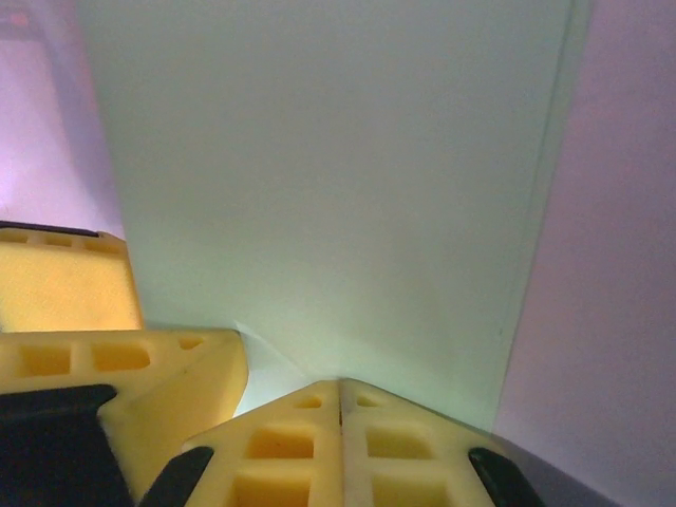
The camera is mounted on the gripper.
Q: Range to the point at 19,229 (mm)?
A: 131mm
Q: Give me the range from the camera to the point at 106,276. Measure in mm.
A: 129mm
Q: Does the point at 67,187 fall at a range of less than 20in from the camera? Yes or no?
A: Yes
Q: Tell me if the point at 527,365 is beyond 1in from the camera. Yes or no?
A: Yes
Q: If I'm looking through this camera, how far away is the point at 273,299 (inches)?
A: 3.7in
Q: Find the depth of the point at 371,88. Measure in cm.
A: 6.1cm
